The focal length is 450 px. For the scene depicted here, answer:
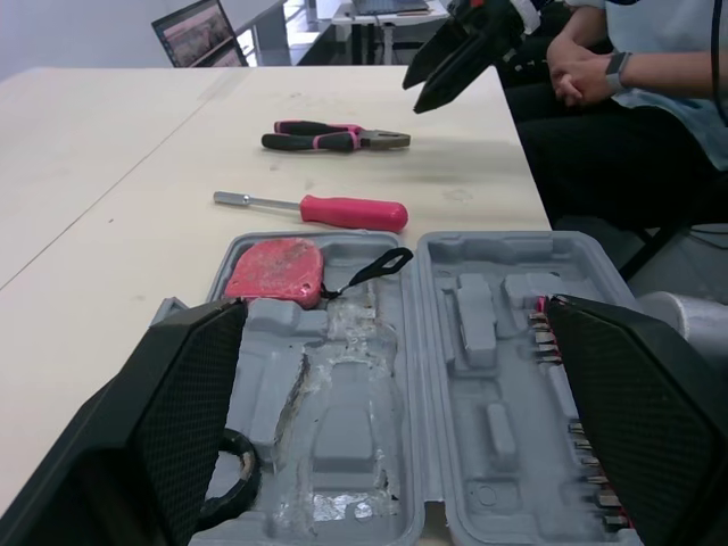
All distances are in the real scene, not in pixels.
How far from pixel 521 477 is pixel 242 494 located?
0.380 feet

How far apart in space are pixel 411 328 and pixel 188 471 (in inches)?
7.04

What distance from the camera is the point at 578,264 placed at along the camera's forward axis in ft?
0.969

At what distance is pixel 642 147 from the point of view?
844 millimetres

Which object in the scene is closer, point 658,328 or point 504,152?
point 658,328

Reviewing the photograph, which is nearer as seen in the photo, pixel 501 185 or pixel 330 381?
pixel 330 381

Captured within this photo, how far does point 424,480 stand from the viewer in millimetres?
178

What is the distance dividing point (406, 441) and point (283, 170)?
0.322 metres

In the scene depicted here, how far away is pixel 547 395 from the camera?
21.7cm

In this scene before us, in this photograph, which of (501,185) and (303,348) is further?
(501,185)

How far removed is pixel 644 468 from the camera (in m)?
0.069

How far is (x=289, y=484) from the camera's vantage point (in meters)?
0.192

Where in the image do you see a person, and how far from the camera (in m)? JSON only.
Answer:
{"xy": [637, 79], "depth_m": 0.816}

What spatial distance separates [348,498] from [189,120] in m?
0.518

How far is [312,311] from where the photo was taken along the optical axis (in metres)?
0.264

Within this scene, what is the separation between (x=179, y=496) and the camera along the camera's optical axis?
0.068 meters

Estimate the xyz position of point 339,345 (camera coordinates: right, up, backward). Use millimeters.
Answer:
(-14, -41, -252)

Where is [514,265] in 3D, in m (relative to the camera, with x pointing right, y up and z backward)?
(0.101, 0.005, -0.298)
